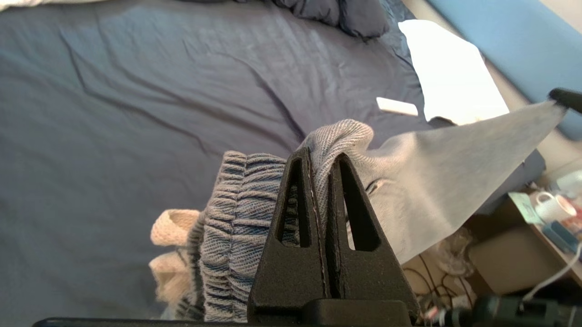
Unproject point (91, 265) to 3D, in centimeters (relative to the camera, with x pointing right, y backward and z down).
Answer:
(-31.0, -45.4, 14.9)

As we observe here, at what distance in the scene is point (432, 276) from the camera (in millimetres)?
1493

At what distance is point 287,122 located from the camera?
826 millimetres

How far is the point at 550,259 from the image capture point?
4.032ft

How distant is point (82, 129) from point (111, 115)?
0.207 feet

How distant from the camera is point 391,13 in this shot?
180.3 cm

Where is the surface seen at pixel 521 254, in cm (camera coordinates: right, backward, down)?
(103.8, -132.6, 38.7)

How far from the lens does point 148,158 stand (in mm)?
596

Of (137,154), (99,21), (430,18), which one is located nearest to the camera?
(137,154)

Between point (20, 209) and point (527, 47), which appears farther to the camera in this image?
point (527, 47)

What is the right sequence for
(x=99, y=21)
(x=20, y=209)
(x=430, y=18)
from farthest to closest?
(x=430, y=18) → (x=99, y=21) → (x=20, y=209)

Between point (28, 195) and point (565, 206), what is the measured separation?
5.621 ft

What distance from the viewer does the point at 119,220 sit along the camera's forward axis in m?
0.507

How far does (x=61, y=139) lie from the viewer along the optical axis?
1.786 ft

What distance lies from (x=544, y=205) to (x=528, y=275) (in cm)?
33.9

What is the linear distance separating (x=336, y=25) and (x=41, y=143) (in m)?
1.223

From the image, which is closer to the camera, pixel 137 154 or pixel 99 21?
pixel 137 154

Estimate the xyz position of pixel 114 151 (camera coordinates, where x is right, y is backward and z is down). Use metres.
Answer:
(-0.345, -0.574, -0.033)

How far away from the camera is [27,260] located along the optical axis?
1.396ft

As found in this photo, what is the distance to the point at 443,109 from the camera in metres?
1.296

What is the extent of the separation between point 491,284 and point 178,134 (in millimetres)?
1631

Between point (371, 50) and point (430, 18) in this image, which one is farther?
point (430, 18)

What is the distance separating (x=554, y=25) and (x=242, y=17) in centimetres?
148.0
